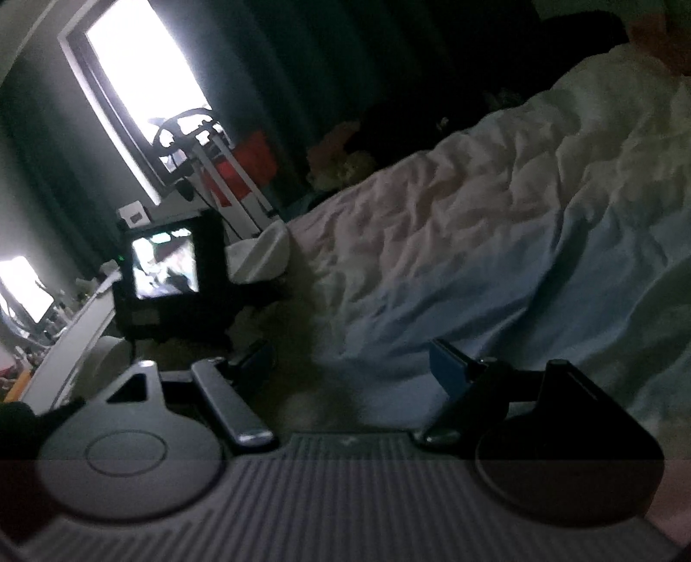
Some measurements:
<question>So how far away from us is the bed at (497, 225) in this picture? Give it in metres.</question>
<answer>Estimated at 0.315m.</answer>
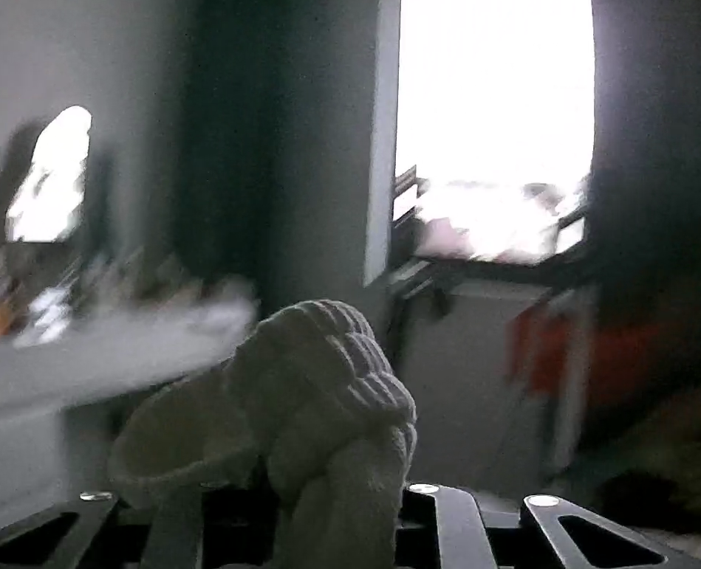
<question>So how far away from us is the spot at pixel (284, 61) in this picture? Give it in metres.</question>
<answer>Estimated at 1.917m.</answer>
